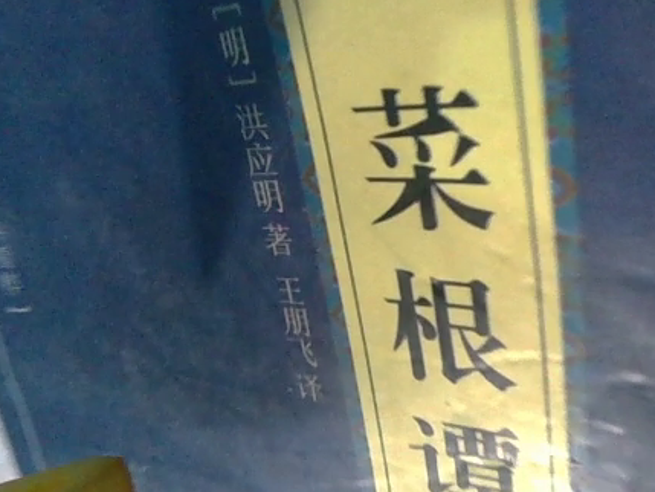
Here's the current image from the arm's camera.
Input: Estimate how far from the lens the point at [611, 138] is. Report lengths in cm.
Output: 7.1
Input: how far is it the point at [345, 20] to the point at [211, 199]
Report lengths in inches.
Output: 1.4
